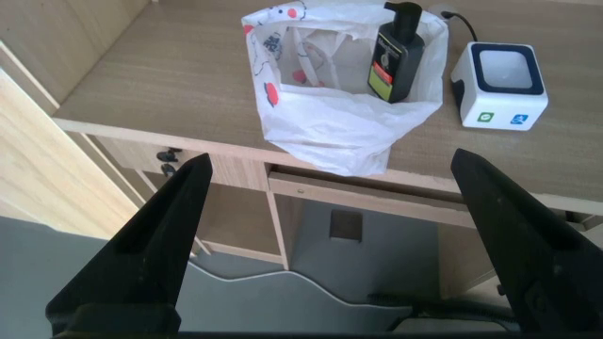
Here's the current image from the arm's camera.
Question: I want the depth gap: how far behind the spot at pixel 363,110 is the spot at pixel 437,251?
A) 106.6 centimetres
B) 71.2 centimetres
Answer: B

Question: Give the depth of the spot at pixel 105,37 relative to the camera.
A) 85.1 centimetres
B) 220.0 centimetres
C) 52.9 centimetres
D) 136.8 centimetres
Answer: C

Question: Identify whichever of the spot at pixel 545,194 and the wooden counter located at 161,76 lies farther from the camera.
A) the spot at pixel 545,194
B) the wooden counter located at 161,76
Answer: B

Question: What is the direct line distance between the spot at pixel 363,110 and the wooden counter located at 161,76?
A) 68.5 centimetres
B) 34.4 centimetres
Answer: B

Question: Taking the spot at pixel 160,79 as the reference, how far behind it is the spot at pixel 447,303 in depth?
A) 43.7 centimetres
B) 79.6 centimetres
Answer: A

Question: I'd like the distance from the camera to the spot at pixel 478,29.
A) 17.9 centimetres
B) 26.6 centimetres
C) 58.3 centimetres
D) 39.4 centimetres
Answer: C

